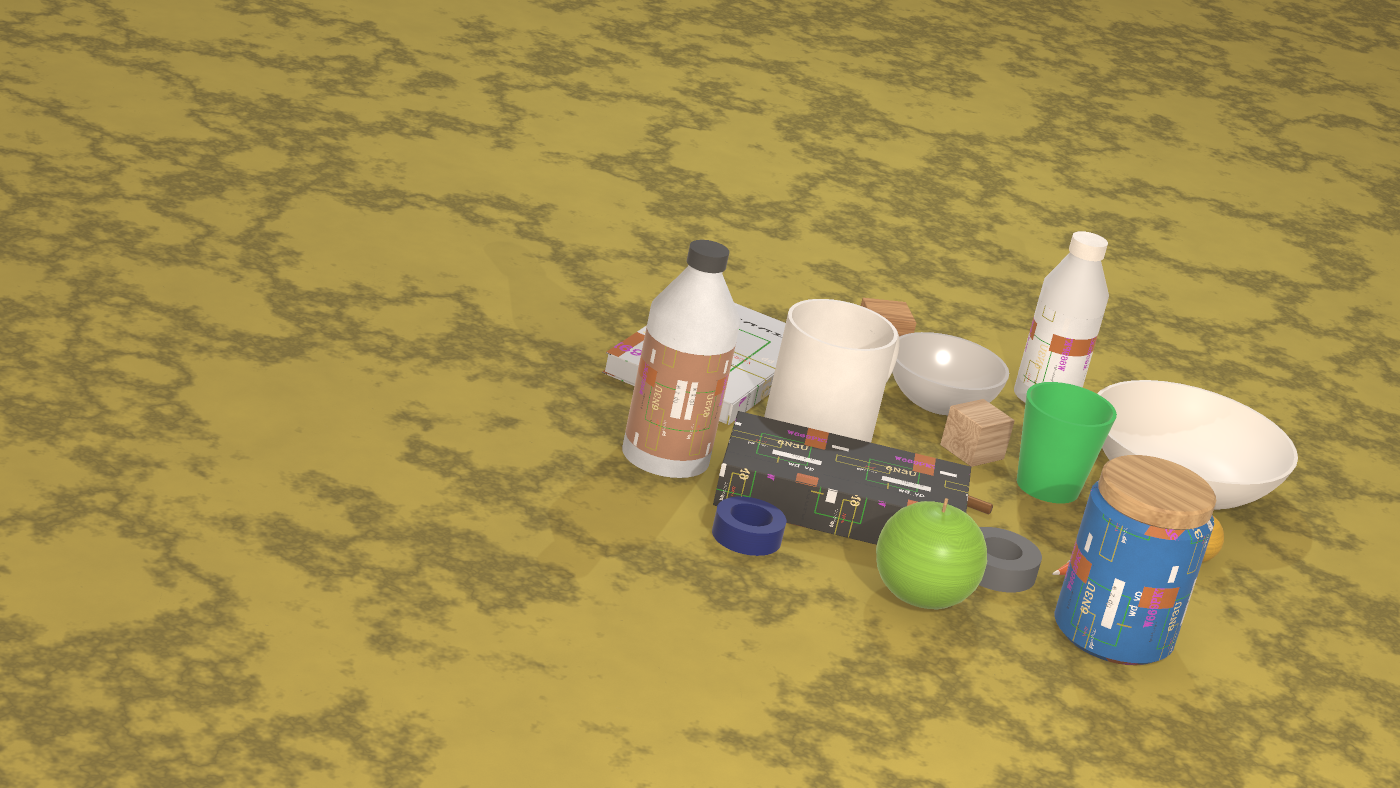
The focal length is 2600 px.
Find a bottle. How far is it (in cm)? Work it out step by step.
Location: (1066, 317)
Opposite edges: (1035, 311), (1098, 328)
Apparent size = √((1098 − 1035)² + (328 − 311)²) = 65 px
True size ≈ 5.5 cm
Distance from the camera = focal length × true size / apparent size = 2600 × 5.5 / 65 = 220.0 cm
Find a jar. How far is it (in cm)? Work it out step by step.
Location: (1136, 560)
Opposite edges: (1104, 659), (1167, 460)
Apparent size = √((1167 − 1104)² + (659 − 460)²) = 209 px
True size ≈ 14.8 cm
Distance from the camera = focal length × true size / apparent size = 2600 × 14.8 / 209 = 184.1 cm
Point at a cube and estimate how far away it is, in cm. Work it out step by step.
Location: (977, 432)
Opposite edges: (968, 464), (986, 401)
Apparent size = √((986 − 968)² + (464 − 401)²) = 66 px
True size ≈ 5.5 cm
Distance from the camera = focal length × true size / apparent size = 2600 × 5.5 / 66 = 216.7 cm
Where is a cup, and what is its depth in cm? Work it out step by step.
Location: (1061, 439)
Opposite edges: (1060, 502), (1073, 385)
Apparent size = √((1073 − 1060)² + (502 − 385)²) = 118 px
True size ≈ 9.7 cm
Distance from the camera = focal length × true size / apparent size = 2600 × 9.7 / 118 = 213.7 cm
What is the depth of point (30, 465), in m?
1.82
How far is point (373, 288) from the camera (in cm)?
216.8
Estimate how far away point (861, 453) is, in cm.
199.2
